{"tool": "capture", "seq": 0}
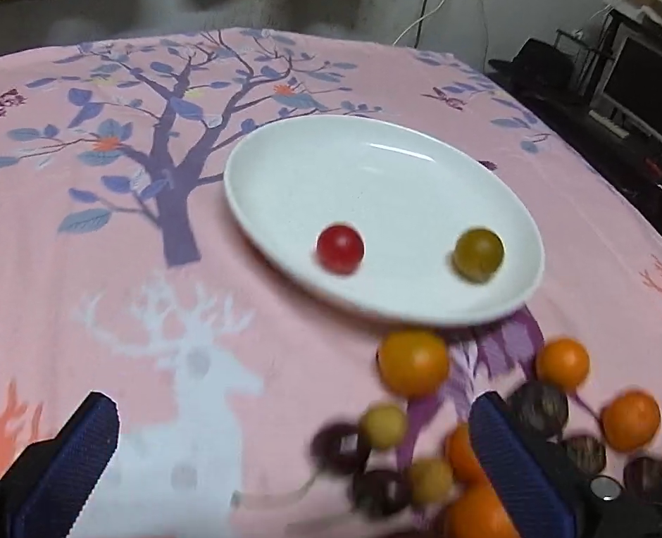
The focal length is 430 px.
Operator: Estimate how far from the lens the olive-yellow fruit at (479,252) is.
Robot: About 29.8 cm.
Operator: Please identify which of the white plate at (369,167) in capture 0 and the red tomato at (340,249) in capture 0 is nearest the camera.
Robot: The red tomato.
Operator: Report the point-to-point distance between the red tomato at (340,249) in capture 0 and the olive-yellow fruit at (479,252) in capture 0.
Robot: About 10.3 cm.
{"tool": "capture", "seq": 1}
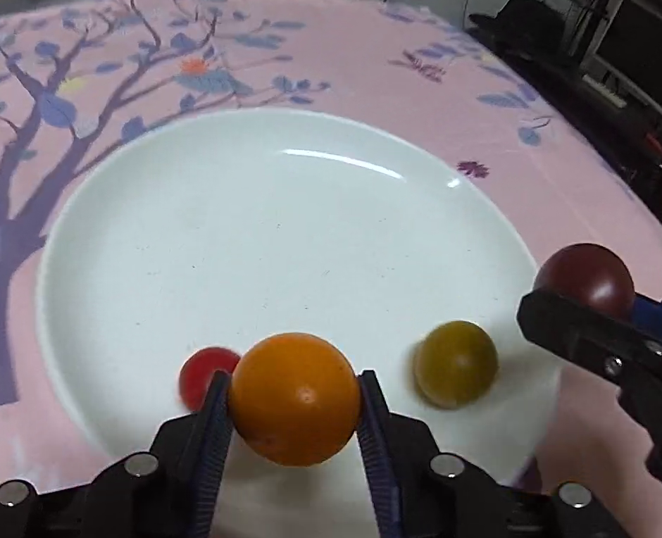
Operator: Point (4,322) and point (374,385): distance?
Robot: About 17.8 cm.
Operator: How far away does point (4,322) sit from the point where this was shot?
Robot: About 16.6 cm.
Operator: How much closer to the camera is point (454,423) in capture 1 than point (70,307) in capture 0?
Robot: 4.0 cm.
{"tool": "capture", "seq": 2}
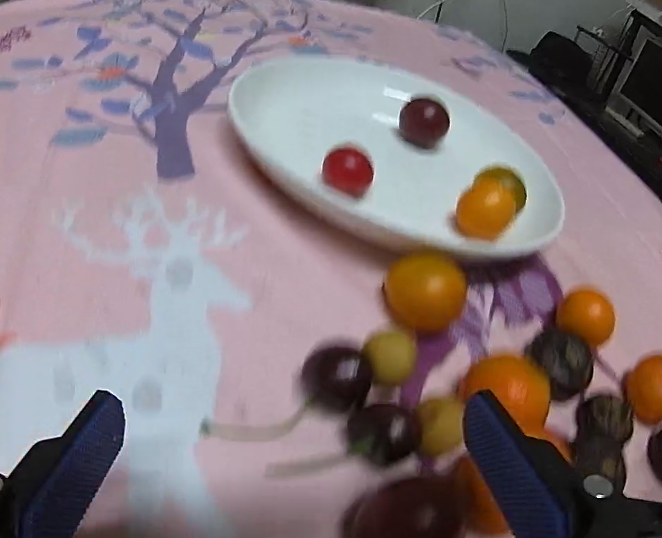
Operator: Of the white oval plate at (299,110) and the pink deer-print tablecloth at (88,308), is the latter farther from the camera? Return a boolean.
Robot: False
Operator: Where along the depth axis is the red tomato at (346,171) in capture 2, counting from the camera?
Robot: About 24.6 cm.
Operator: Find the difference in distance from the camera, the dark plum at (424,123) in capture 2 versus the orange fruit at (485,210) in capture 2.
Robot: About 7.5 cm.
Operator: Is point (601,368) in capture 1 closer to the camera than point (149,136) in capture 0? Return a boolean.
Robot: True
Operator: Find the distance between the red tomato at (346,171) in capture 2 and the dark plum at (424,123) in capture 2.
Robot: About 11.8 cm.
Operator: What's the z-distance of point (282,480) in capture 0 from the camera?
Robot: About 18.9 cm.
